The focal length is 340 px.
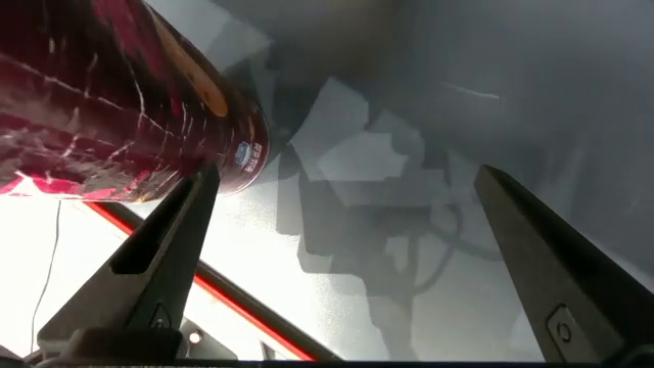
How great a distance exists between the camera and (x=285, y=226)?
0.216 meters

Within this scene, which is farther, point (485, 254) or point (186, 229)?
point (485, 254)

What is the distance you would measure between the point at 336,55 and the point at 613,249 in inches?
8.69

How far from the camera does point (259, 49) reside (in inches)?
9.28

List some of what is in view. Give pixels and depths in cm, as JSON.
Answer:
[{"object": "can", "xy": [123, 111], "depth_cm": 8.0}]

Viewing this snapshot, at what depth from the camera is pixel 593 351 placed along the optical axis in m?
0.070

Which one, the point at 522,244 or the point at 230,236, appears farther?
the point at 230,236

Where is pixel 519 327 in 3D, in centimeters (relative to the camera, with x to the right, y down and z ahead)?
(12.0, 8.9, 20.5)

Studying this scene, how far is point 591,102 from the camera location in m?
0.225

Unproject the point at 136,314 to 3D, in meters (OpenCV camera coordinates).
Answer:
(-0.039, 0.027, 0.068)

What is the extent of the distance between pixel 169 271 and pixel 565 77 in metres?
0.267

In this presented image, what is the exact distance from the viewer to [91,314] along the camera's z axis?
6.7 cm

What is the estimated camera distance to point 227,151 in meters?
0.143

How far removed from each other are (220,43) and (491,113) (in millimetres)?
194

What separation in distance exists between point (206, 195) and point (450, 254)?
16.0 cm

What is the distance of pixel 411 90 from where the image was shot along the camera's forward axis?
0.227 meters

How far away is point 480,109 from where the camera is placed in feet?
0.737
